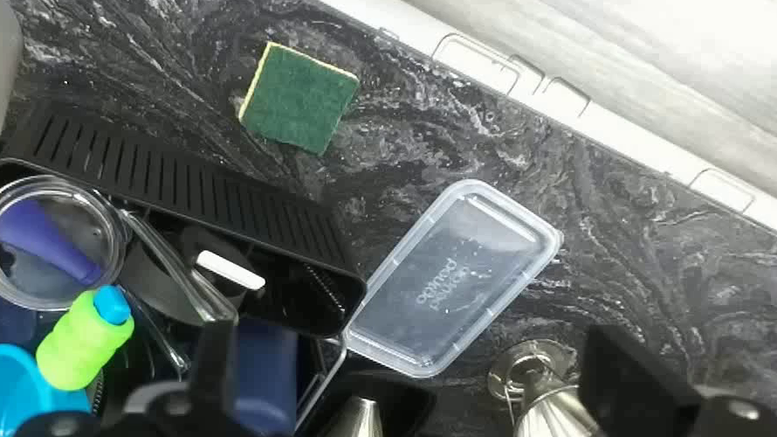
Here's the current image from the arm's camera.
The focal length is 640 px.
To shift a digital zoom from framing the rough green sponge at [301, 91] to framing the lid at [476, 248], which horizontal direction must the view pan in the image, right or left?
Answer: Right.
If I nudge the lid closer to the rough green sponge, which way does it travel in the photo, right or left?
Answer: Left.
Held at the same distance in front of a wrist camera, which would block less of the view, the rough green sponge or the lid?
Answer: The rough green sponge.
